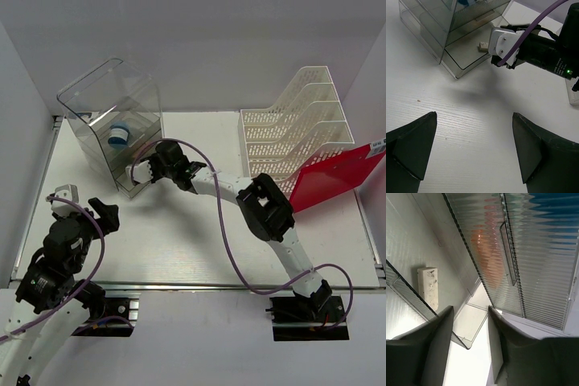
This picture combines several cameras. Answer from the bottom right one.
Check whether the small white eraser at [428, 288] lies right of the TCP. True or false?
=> False.
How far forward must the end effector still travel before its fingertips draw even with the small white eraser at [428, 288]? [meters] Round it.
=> 0.04 m.
